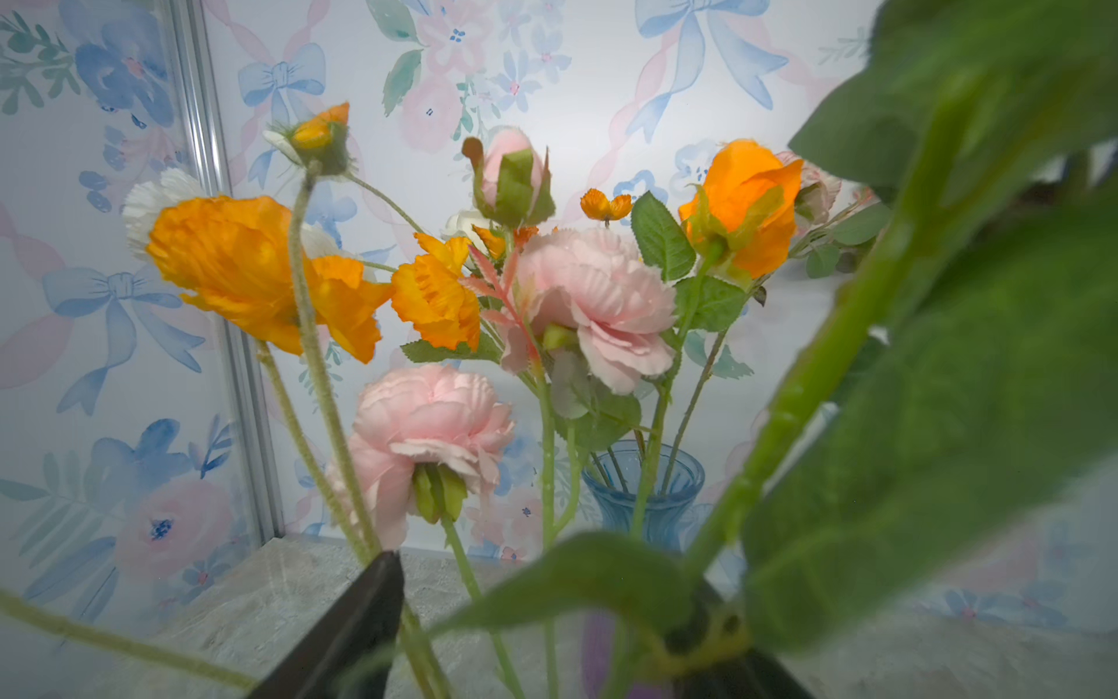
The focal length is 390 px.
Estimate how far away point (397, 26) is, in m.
0.512
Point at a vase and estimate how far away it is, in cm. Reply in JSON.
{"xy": [615, 501], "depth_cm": 30.0}
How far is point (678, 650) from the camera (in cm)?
6.8
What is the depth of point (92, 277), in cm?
46.3
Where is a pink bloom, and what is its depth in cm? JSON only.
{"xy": [176, 528], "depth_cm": 55.0}
